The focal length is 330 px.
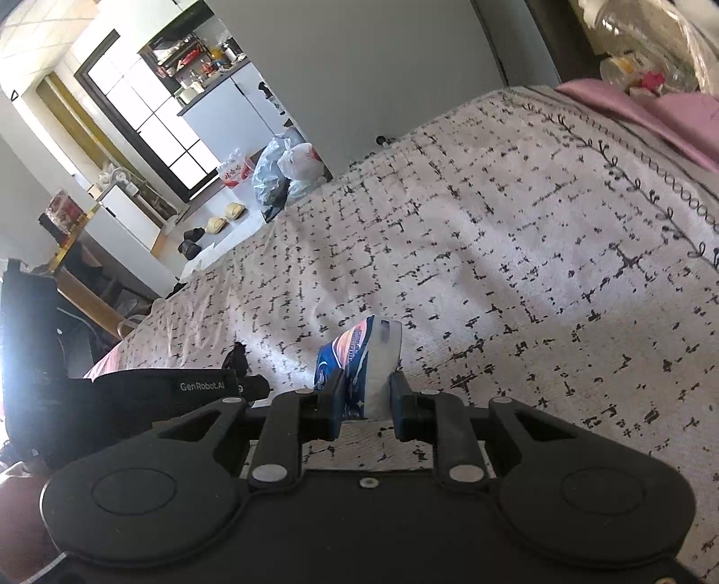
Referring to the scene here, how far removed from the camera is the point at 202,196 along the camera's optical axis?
2798 mm

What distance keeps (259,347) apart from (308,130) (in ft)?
3.943

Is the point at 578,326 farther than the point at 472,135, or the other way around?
the point at 472,135

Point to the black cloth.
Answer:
(236,359)

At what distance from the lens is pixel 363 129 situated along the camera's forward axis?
1.319 metres

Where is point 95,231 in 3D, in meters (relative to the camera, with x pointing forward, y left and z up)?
(1.291, 1.413, 0.339)

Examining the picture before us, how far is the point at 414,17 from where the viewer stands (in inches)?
39.31

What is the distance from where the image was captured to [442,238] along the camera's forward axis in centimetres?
30.8

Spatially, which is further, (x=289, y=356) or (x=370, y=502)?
(x=289, y=356)

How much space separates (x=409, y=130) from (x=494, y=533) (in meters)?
1.538

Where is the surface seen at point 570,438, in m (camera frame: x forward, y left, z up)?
(0.063, -0.048, -0.033)

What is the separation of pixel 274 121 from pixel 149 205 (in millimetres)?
1470

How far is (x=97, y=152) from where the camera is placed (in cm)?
218.3

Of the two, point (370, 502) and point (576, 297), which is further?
point (576, 297)

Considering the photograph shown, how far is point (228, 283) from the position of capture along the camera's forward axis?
1.554ft

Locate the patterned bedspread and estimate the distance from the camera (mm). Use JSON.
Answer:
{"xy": [494, 251], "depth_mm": 267}

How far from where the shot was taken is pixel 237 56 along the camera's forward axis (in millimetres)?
1958

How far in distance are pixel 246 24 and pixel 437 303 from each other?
1.321m

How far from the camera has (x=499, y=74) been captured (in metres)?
1.213
